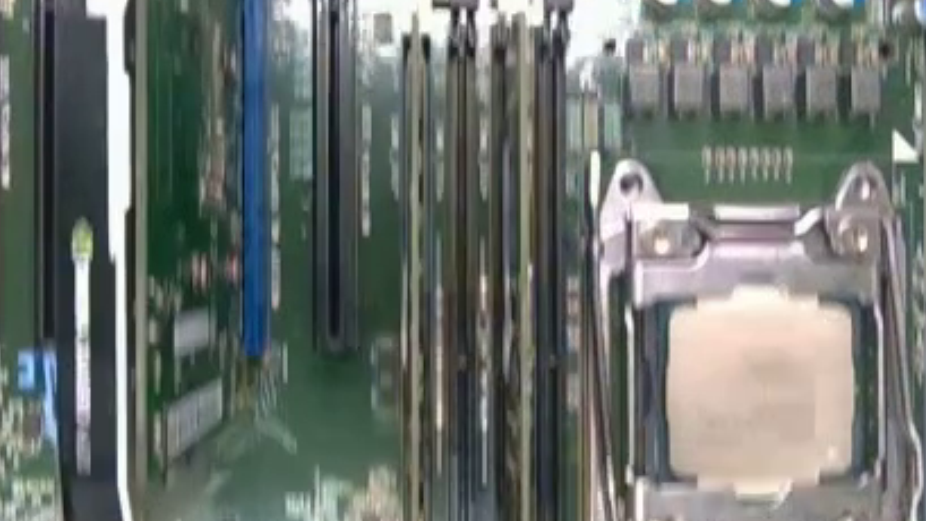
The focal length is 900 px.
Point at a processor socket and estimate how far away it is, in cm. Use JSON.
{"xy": [757, 388], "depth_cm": 20.3}
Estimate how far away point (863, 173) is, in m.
0.211
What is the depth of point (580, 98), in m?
0.208
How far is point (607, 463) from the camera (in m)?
0.205
